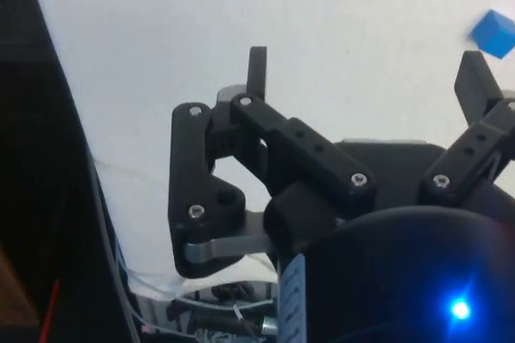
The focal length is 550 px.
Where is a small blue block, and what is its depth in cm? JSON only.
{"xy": [495, 34], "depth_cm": 52.1}
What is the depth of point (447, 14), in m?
0.537
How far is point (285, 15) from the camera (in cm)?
53.5
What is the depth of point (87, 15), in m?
0.533
